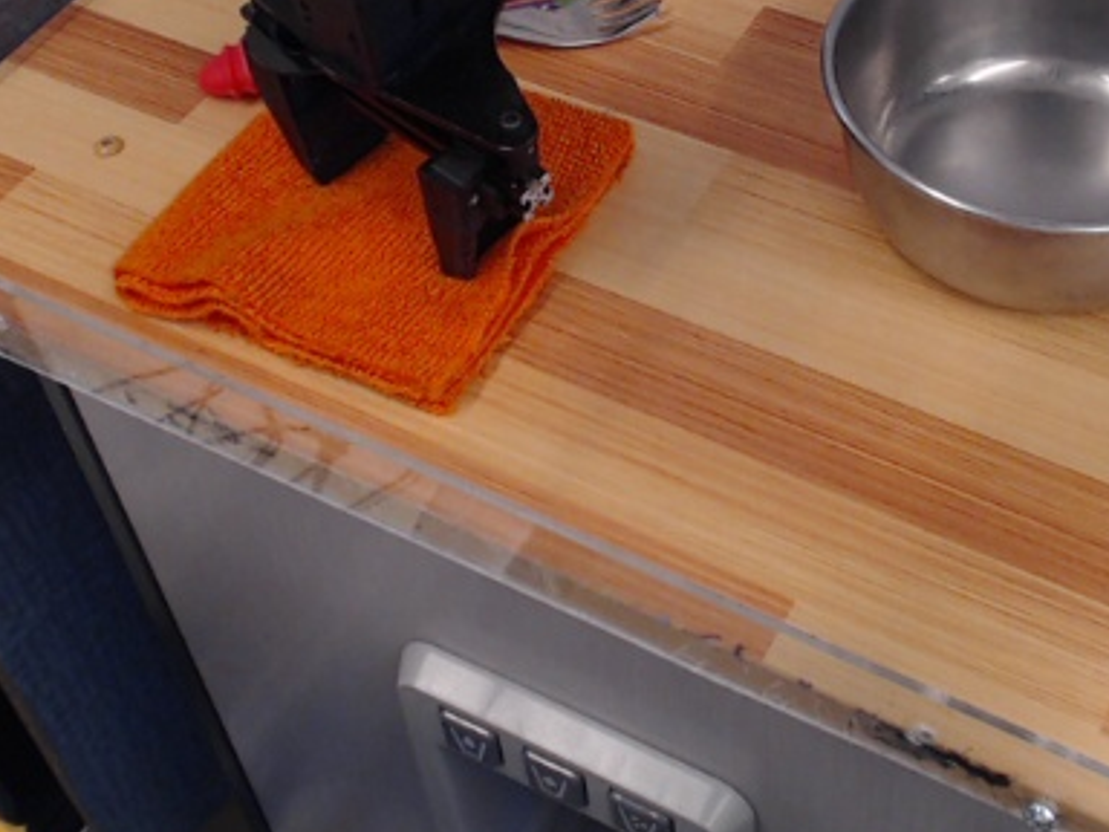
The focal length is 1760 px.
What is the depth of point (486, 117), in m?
0.41
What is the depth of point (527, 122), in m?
0.40
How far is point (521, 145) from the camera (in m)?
0.40
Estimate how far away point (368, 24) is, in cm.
39.5
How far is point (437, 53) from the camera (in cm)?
41.9
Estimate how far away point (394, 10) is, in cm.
39.8
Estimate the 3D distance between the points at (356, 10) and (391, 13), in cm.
0.9
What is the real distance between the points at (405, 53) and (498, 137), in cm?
3.1
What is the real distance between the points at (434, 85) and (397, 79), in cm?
0.9
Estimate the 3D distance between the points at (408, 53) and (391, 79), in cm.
0.7
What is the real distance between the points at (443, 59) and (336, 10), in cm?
3.1
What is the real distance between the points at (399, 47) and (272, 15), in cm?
4.6
